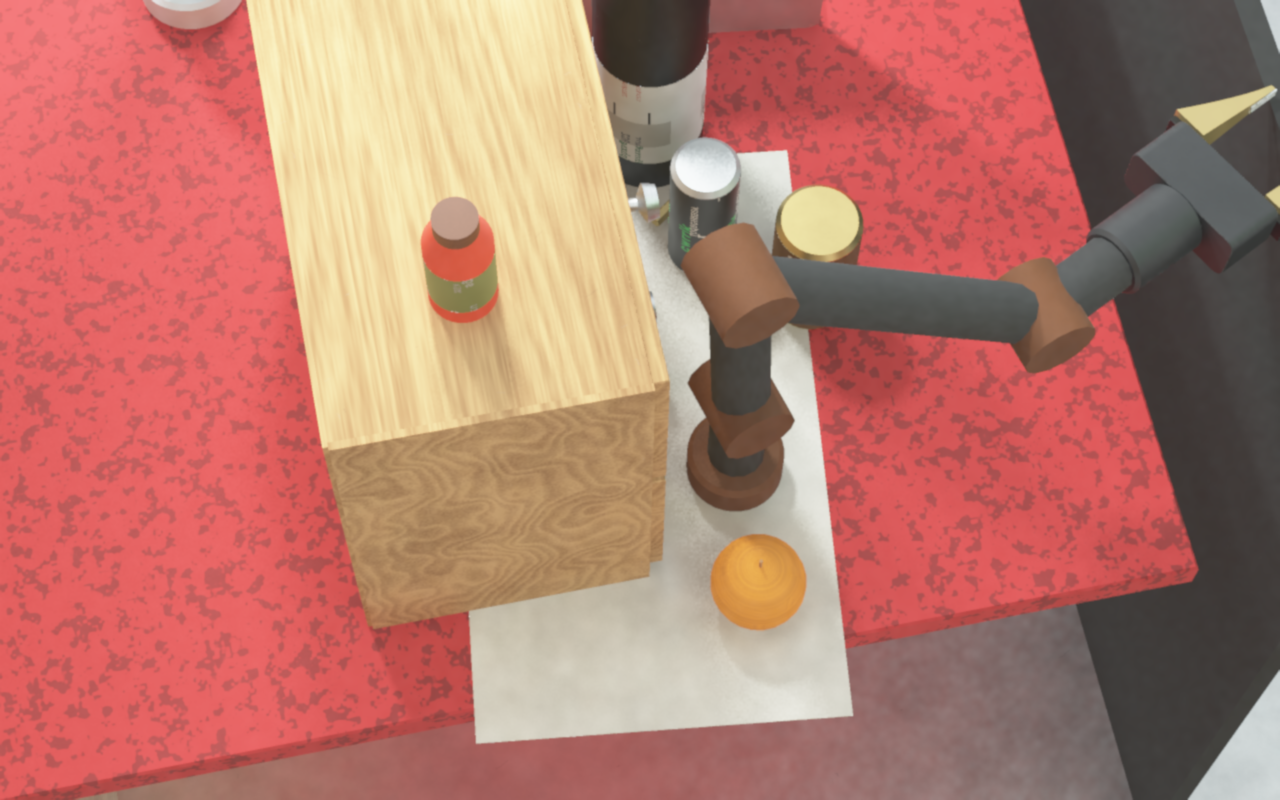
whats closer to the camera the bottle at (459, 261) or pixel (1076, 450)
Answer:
the bottle at (459, 261)
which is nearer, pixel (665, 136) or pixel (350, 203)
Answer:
pixel (350, 203)
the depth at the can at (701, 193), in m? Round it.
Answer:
2.0 metres
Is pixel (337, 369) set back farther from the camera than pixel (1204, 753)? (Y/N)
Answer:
N
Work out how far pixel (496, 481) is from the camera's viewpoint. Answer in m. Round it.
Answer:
1.8 metres
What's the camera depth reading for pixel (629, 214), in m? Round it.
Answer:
1.7 metres
